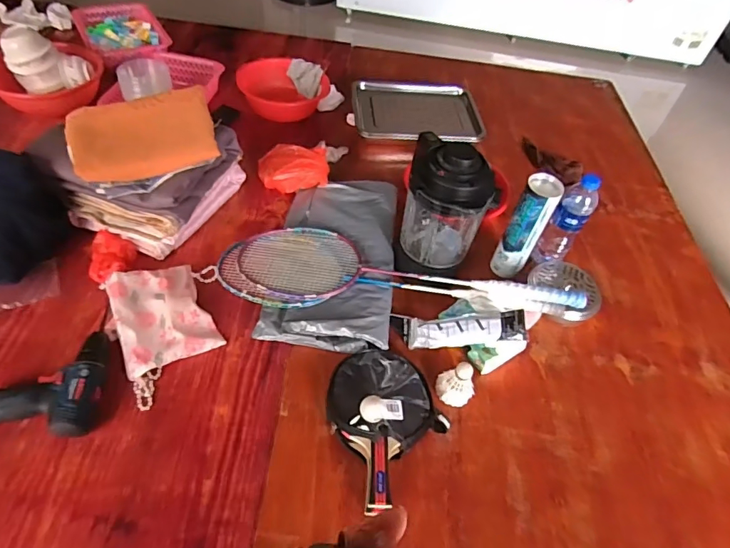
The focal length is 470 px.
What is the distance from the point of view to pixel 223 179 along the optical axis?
3.347 ft

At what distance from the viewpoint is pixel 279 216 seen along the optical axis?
1.054 m

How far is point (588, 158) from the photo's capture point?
127.1 cm

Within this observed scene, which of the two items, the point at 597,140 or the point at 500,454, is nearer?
the point at 500,454

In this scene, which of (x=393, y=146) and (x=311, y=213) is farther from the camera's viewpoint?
(x=393, y=146)

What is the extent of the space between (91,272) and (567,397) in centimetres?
88.9

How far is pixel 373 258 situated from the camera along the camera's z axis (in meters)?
0.957

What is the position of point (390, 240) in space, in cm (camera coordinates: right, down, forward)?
(5.3, -7.0, 98.9)

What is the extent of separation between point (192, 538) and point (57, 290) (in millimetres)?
524

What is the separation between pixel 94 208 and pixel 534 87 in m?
1.305

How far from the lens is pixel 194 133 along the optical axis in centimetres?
90.3

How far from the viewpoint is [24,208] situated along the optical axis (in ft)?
2.786

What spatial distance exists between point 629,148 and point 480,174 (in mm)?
762

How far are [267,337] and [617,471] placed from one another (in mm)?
618

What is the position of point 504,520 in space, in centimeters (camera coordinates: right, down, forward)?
(20.1, 35.5, 68.3)

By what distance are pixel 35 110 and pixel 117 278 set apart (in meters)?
0.605

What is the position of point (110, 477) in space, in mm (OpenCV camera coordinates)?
(-367, 293, 683)

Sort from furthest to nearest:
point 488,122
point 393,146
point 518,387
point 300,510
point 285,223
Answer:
point 488,122 > point 393,146 > point 285,223 > point 518,387 > point 300,510

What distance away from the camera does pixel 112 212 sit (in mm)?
899

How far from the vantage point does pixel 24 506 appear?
651 millimetres

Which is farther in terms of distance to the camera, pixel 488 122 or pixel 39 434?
pixel 488 122

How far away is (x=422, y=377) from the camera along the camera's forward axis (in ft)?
2.659

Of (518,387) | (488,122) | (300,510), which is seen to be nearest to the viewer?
(300,510)
